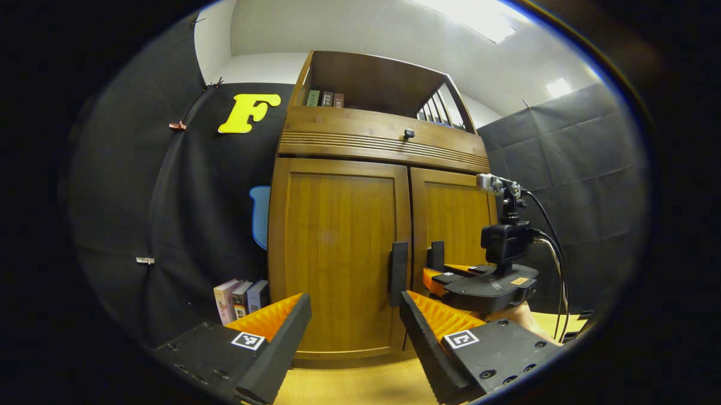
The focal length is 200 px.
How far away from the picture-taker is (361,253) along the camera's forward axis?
0.36 metres

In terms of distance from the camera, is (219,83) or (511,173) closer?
(219,83)

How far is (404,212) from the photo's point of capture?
1.280 ft

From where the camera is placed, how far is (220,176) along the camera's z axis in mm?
661

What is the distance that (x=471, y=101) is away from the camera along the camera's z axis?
179.9 centimetres

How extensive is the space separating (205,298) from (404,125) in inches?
40.77

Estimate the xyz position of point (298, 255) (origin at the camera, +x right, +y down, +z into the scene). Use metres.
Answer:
(-0.113, 0.111, 0.329)

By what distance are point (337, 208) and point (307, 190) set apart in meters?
0.07

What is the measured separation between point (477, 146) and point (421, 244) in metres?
0.39

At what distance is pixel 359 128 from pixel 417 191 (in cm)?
21.0

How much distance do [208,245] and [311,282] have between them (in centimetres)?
59.6

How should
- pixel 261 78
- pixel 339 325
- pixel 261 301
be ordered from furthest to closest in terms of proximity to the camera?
pixel 261 78
pixel 261 301
pixel 339 325

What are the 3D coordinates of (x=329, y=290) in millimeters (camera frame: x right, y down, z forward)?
(-58, 189, 327)

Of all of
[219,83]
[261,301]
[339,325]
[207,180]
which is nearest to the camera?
[339,325]

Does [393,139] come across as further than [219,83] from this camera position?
No

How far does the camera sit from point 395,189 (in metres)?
0.40

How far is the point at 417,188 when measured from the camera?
40.8cm

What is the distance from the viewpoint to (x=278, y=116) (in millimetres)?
814

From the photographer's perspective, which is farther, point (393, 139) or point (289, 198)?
point (393, 139)

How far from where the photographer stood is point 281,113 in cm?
82.6

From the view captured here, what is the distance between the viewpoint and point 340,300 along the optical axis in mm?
327

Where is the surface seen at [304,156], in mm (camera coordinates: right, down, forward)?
(-117, -110, 377)

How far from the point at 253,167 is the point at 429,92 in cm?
89.6
